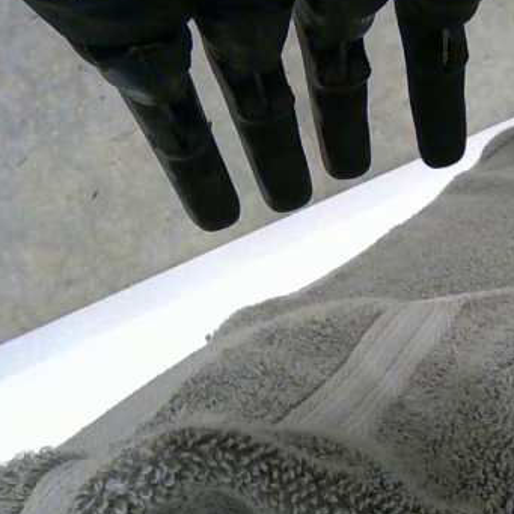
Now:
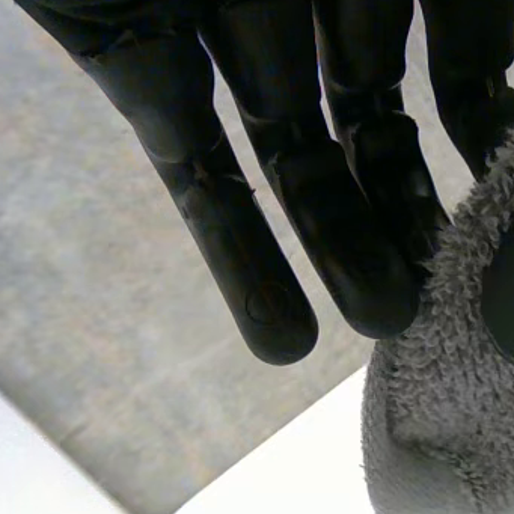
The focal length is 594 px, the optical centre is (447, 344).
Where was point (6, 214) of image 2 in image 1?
out of view
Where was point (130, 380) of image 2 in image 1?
out of view
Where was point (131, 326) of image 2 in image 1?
out of view
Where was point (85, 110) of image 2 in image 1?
out of view
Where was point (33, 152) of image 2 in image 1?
out of view
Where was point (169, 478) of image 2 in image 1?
out of view
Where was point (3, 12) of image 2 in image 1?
out of view
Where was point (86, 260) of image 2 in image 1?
out of view
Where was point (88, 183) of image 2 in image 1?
out of view
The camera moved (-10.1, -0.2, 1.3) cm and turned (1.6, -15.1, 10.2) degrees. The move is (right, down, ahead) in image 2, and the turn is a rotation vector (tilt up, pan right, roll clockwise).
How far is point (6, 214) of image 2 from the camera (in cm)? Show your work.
Match in image 1: out of view, so can't triangulate
Depth by eye ≈ 57.3 cm
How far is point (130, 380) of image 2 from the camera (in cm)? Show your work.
Match in image 1: out of view, so can't triangulate
Depth by eye ≈ 63.5 cm
